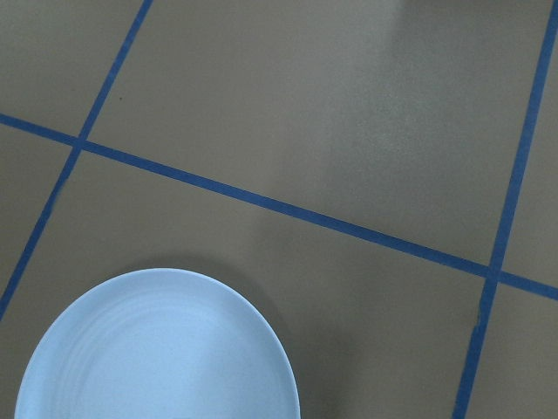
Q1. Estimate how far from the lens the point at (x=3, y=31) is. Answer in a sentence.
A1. The point at (x=3, y=31) appears at a camera distance of 43.8 cm.

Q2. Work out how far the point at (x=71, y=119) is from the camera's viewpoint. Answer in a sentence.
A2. The depth of the point at (x=71, y=119) is 40.6 cm.

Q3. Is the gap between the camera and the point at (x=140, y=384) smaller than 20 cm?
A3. no

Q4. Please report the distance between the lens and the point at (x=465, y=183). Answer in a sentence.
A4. From where the picture was taken, the point at (x=465, y=183) is about 35.5 cm away.

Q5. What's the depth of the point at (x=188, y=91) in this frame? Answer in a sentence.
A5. The range from the camera to the point at (x=188, y=91) is 40.1 cm.

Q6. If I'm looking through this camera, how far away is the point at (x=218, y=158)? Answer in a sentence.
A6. In camera coordinates, the point at (x=218, y=158) has a depth of 38.2 cm.

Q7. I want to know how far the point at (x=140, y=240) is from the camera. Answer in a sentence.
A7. The point at (x=140, y=240) sits 37.1 cm from the camera.

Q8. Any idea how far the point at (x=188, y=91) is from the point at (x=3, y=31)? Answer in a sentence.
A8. The estimated distance from the point at (x=3, y=31) to the point at (x=188, y=91) is 22.8 cm.

